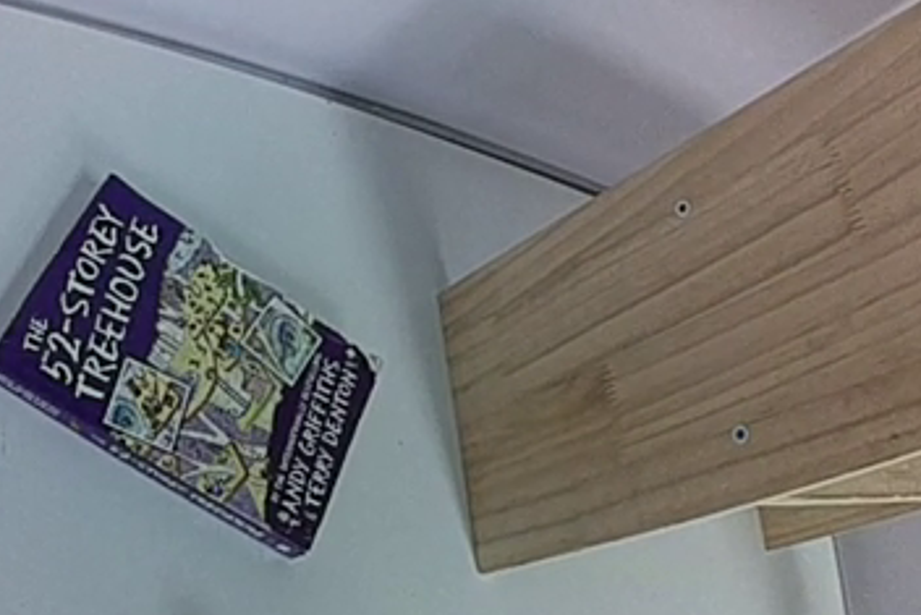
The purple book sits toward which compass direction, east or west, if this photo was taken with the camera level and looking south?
east
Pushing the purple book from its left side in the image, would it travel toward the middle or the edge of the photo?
the middle
